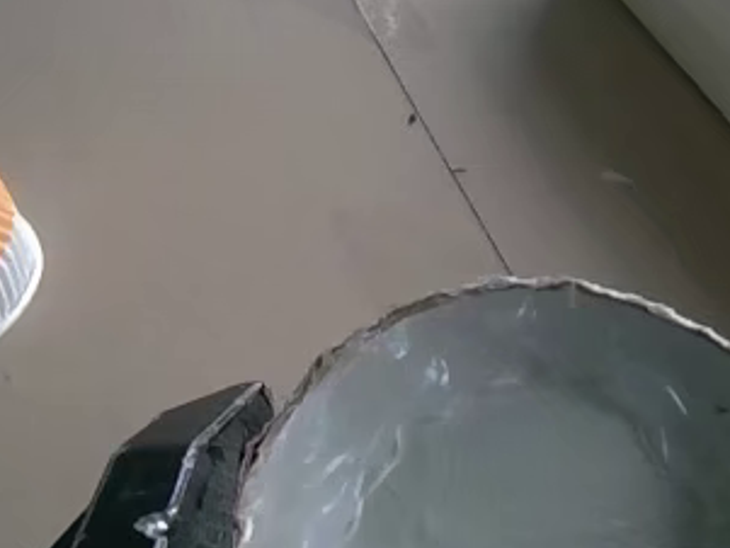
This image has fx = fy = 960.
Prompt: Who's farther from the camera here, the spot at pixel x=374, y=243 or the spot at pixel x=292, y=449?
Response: spot at pixel x=374, y=243

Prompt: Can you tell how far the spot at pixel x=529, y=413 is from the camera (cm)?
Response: 8.8

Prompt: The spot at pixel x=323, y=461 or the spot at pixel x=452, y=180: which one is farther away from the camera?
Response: spot at pixel x=452, y=180

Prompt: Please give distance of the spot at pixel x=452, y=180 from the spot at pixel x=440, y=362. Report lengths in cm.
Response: 20.3

